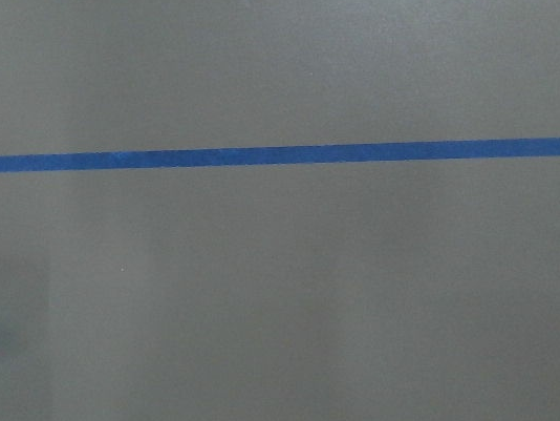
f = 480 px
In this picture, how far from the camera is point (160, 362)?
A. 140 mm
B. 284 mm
B. 284 mm
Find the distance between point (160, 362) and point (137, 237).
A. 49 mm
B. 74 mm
B. 74 mm
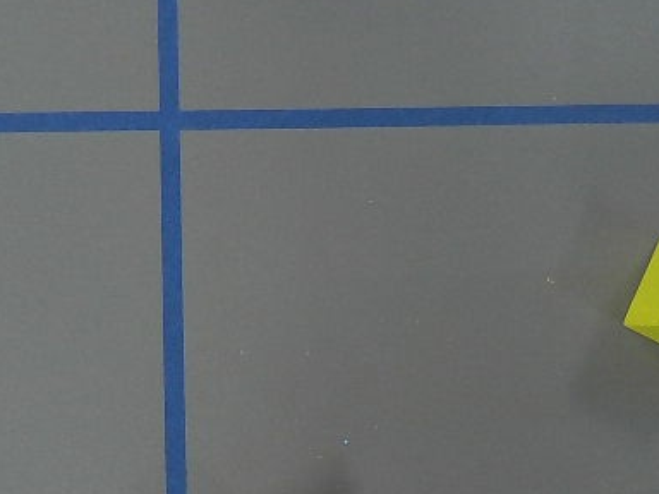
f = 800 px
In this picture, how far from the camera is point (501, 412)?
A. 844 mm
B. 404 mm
B. 404 mm
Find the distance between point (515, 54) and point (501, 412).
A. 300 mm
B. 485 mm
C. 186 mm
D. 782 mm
C. 186 mm
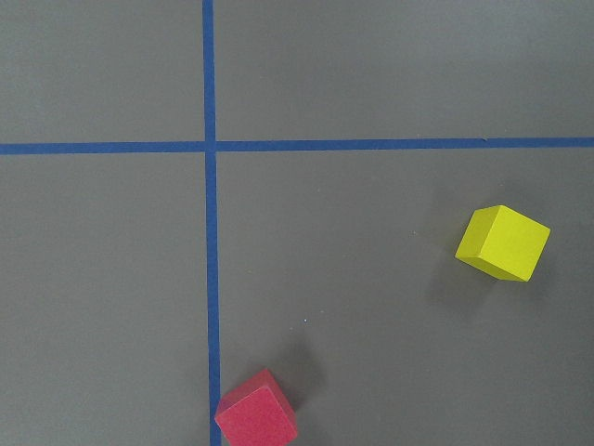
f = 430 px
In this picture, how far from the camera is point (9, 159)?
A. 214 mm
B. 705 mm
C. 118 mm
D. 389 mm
D. 389 mm
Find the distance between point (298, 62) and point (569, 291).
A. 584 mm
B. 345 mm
B. 345 mm
